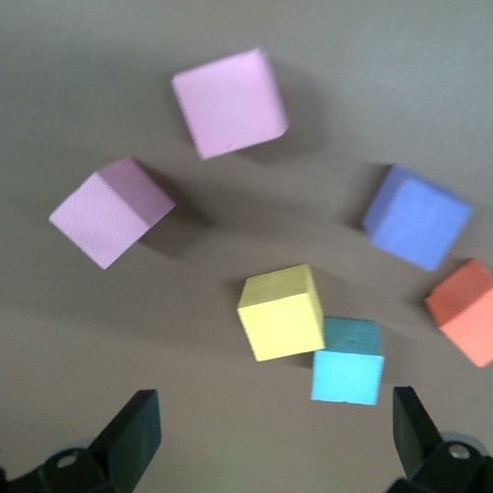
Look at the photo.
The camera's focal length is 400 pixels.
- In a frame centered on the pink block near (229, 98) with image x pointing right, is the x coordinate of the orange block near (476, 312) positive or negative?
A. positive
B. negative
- A
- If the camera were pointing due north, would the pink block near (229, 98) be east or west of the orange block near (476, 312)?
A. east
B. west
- B
